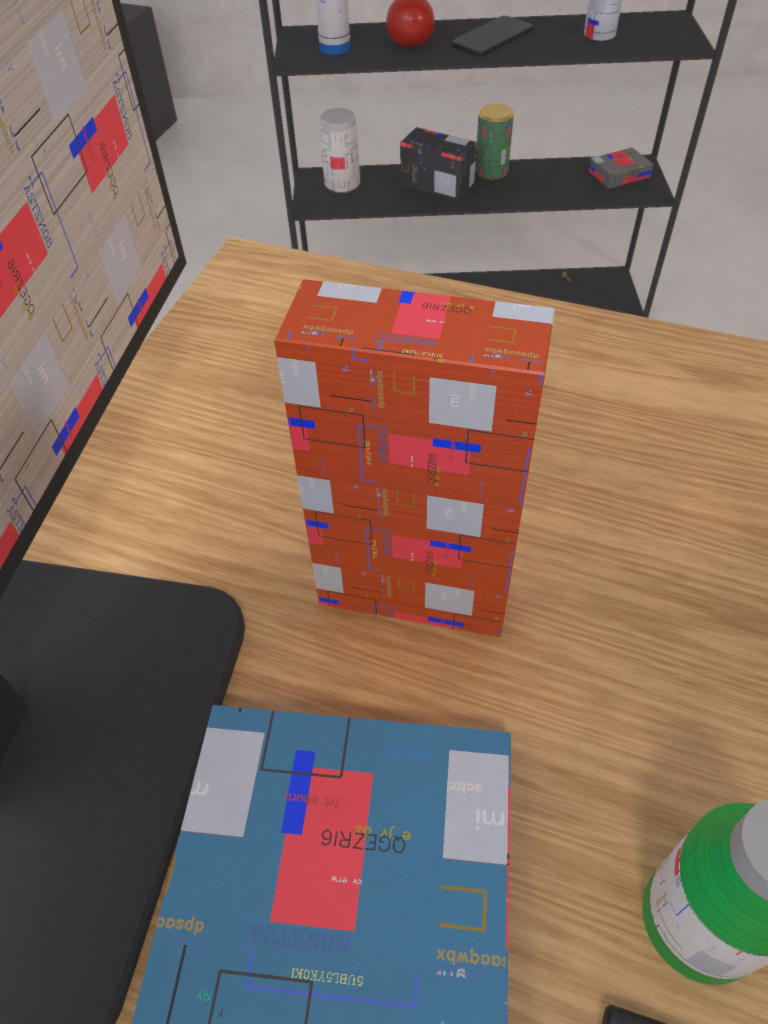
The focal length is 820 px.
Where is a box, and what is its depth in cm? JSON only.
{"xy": [412, 445], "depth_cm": 32.4}
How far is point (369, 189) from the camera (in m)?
1.60
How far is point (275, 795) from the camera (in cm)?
35.2
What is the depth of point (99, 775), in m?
0.38
